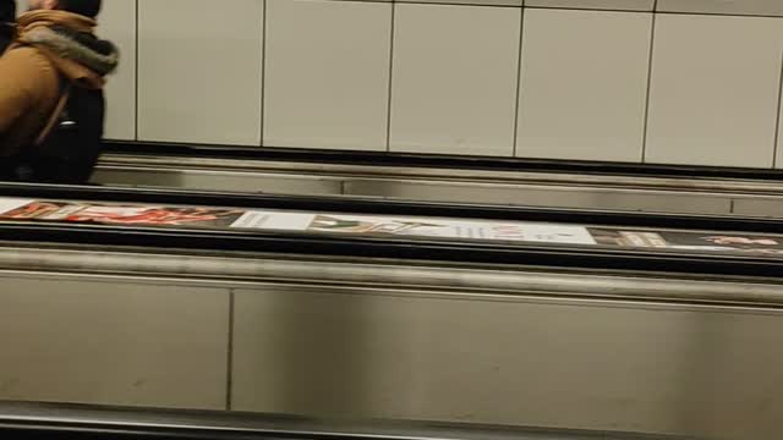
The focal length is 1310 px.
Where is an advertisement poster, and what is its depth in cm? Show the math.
Location: (452, 229)
Endpoints: (310, 224), (591, 236)
Apparent span = √((591 - 310)² + (236 - 224)²) = 281 px
Real span ≈ 66.6 cm
Depth = focal length × real span / apparent span = 1310 × 66.6 / 281 = 310.5 cm
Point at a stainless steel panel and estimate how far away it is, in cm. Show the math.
Location: (542, 197)
Endpoints: (344, 190), (729, 204)
Apparent span = √((729 - 344)² + (204 - 190)²) = 385 px
Real span ≈ 127.7 cm
Depth = focal length × real span / apparent span = 1310 × 127.7 / 385 = 434.5 cm
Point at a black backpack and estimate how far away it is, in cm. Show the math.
Location: (66, 141)
Endpoints: (40, 181), (98, 91)
Apparent span = √((98 - 40)² + (181 - 91)²) = 107 px
Real span ≈ 30.4 cm
Depth = focal length × real span / apparent span = 1310 × 30.4 / 107 = 372.2 cm
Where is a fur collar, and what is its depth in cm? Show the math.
Location: (75, 48)
Endpoints: (25, 32), (118, 61)
Apparent span = √((118 - 25)² + (61 - 32)²) = 97 px
Real span ≈ 27.1 cm
Depth = focal length × real span / apparent span = 1310 × 27.1 / 97 = 366.0 cm
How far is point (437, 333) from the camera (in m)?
2.94
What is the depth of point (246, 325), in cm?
295.6
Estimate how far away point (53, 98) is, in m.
3.64
